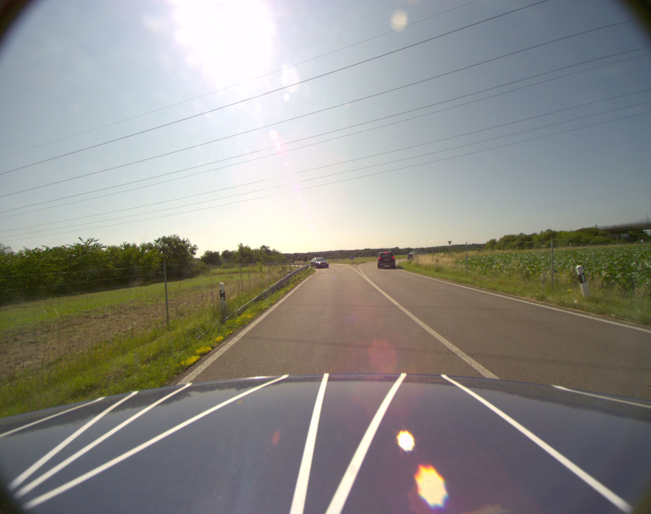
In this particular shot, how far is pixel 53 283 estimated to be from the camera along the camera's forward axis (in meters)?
22.7

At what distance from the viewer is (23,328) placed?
440 inches

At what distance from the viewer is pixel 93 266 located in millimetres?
25856

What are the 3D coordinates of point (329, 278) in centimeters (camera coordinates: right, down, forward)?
(19, 145, 1720)

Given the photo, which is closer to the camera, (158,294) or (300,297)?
(300,297)

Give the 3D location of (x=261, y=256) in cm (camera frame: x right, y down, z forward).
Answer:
(-2114, -91, 7384)

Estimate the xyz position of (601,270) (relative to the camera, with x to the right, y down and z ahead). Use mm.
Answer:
(12501, 478, 10417)

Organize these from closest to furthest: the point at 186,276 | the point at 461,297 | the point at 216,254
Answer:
the point at 461,297
the point at 186,276
the point at 216,254

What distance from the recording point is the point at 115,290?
2583 centimetres

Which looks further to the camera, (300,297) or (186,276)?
(186,276)

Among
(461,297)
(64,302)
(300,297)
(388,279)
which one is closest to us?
(461,297)

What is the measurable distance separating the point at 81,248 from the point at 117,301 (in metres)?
14.3

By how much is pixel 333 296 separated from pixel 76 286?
32.4 m

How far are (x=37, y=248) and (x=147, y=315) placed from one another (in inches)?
845

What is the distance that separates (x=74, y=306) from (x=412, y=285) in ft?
76.4

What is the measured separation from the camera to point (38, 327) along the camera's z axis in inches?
450

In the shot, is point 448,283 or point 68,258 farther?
point 68,258

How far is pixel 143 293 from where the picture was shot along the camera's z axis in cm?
2164

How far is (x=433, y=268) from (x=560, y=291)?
29.9 feet

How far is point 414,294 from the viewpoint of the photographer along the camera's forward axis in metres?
9.13

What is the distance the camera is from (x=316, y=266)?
3095cm

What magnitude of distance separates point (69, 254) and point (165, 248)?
11937 mm

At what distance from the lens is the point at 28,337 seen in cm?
984
